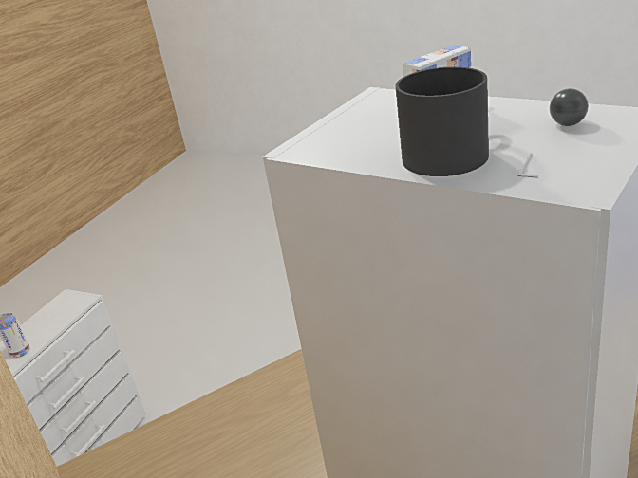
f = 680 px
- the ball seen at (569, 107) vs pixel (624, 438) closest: ball seen at (569, 107)
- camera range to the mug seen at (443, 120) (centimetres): 64.2
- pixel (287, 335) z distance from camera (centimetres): 278.9
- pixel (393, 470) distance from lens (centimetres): 93.3
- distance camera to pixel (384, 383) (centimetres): 85.1
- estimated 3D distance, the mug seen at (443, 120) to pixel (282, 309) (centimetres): 236.1
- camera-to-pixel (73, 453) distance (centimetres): 215.5
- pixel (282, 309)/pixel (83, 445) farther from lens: pixel (282, 309)
